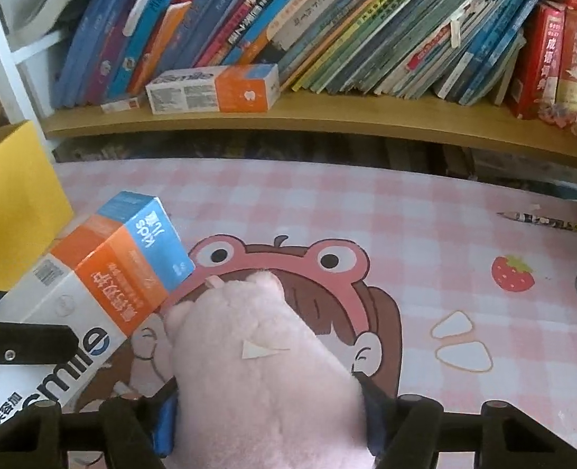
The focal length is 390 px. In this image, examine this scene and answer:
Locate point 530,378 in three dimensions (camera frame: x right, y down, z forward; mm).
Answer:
(161, 89, 211)

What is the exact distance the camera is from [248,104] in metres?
0.417

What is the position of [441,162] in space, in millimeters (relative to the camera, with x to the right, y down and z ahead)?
(207, -102, 503)

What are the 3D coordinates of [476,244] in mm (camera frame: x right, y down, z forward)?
(158, 4, 305)

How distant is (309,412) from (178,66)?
1.549 ft

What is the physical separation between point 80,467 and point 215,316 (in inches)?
6.32

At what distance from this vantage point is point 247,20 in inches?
15.83

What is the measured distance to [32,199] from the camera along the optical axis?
0.321 meters

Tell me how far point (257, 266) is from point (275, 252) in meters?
0.019

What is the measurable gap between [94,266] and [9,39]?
1.486 ft

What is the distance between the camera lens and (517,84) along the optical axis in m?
0.383

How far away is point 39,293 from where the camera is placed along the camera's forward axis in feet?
0.522

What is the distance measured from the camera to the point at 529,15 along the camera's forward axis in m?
0.323

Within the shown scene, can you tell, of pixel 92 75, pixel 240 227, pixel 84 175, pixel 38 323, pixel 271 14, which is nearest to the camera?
pixel 38 323

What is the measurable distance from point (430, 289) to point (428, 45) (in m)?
0.277

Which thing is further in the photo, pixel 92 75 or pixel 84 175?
pixel 92 75

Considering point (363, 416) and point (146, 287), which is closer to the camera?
point (363, 416)

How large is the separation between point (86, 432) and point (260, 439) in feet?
0.145

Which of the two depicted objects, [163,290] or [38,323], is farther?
[163,290]

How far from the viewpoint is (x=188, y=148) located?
1.813ft

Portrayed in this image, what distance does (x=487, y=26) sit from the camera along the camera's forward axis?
34.8cm

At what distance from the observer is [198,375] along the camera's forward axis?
10.8cm

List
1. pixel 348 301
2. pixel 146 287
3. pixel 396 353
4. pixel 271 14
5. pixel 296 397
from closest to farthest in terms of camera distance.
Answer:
1. pixel 296 397
2. pixel 146 287
3. pixel 396 353
4. pixel 348 301
5. pixel 271 14
